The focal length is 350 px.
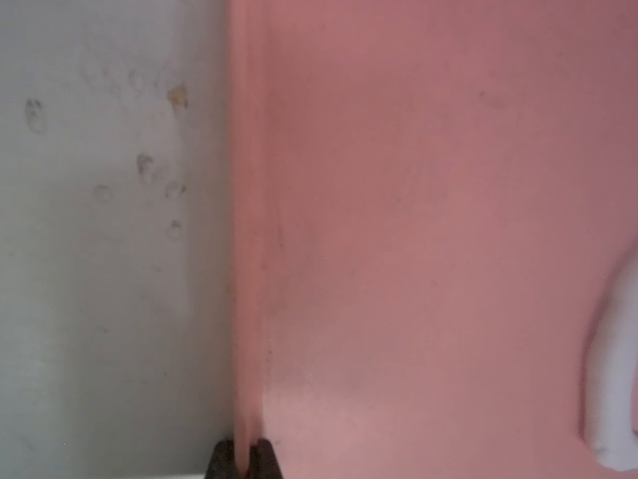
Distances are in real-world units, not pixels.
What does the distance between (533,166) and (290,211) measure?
0.220 ft

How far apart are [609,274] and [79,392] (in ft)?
0.507

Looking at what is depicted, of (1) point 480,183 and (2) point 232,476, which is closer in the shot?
(2) point 232,476

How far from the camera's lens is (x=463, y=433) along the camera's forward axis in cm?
12.0

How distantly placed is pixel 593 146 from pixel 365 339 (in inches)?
3.10

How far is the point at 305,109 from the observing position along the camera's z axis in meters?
0.078

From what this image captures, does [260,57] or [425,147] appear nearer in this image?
[260,57]

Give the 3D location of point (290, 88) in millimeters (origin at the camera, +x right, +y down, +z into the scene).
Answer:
(-7, -30, 76)

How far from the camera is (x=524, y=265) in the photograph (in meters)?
0.112

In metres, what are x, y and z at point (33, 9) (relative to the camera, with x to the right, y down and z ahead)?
(-0.053, -0.040, 0.057)

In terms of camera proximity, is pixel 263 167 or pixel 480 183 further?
pixel 480 183

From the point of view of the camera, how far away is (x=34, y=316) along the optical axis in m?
0.062

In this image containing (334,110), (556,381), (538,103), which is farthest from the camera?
(556,381)

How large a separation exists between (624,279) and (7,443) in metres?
0.179

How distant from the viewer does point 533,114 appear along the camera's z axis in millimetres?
102

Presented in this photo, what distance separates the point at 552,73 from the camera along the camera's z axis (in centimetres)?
10.1

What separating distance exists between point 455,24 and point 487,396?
99mm

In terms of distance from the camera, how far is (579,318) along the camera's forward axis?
126 millimetres

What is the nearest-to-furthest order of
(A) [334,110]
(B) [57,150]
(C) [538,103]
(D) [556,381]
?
(B) [57,150], (A) [334,110], (C) [538,103], (D) [556,381]

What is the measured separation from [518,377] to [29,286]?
13.9 centimetres

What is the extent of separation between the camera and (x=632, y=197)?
123 mm

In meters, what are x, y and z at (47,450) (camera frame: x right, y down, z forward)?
(-0.065, 0.047, 0.069)

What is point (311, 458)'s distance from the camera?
9.7 centimetres
